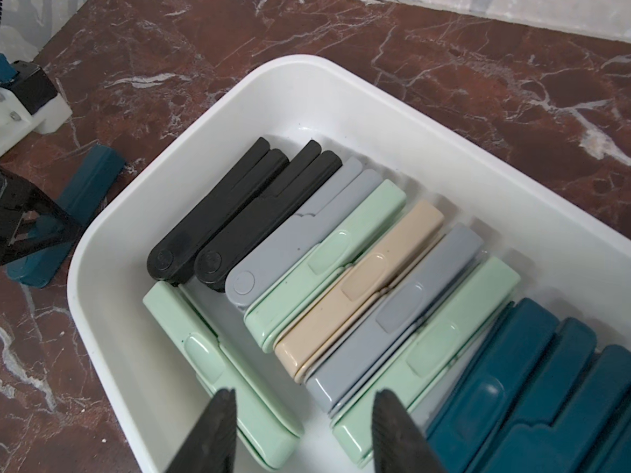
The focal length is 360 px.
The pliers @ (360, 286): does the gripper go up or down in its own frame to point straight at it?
down
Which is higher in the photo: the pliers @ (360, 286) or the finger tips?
the pliers @ (360, 286)
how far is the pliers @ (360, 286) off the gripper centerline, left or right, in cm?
3.9cm to the right
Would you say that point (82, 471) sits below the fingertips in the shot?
yes
